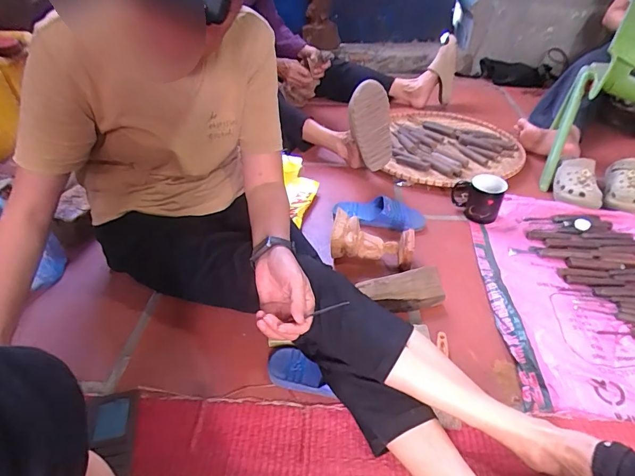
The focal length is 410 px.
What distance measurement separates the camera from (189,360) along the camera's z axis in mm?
706

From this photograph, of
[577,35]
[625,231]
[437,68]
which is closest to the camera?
[625,231]

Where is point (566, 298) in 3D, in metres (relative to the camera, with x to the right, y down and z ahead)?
(0.489, 0.119, 0.816)

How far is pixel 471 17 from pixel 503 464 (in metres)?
1.663

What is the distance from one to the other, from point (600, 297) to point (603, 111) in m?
0.874

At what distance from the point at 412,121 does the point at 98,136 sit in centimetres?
107.5

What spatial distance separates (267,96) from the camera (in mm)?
724

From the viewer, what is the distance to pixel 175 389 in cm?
66.1

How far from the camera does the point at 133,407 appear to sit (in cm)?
63.2

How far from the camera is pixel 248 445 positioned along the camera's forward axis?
596mm

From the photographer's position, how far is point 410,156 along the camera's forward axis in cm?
121.9

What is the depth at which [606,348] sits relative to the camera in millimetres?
723

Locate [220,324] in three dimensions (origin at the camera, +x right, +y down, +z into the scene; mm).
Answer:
(-178, 160, 763)

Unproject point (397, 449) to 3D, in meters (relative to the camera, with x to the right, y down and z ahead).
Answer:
(0.107, 0.285, 0.557)

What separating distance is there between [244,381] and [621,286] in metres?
0.760

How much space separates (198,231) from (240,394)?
0.906 feet

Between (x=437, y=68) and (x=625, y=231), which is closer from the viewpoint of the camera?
(x=625, y=231)

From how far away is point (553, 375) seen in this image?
2.219ft

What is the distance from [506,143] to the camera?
1279mm

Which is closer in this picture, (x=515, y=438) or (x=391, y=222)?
(x=515, y=438)

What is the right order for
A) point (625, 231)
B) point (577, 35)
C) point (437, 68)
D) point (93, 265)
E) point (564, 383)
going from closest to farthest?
point (564, 383) < point (93, 265) < point (625, 231) < point (437, 68) < point (577, 35)

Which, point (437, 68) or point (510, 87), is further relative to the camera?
point (510, 87)

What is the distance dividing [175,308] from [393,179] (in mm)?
663
